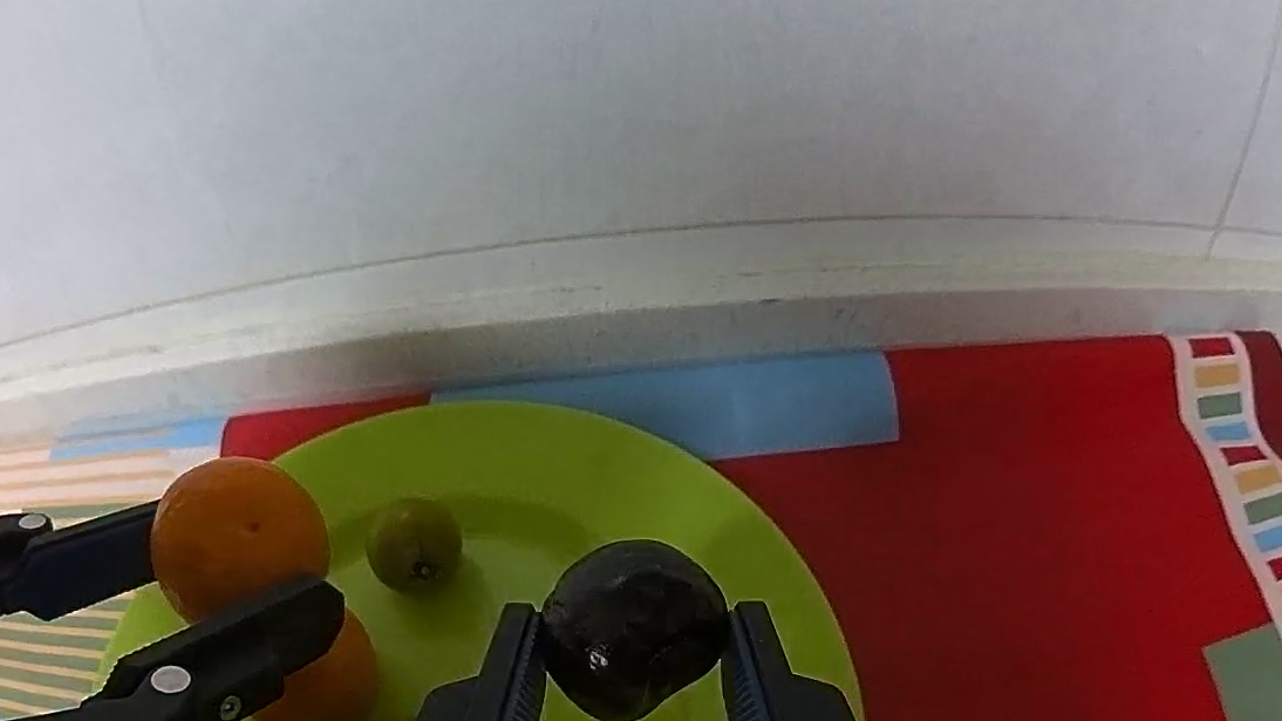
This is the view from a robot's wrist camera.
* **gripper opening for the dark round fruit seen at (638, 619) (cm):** 3.0
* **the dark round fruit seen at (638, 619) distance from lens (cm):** 10.8
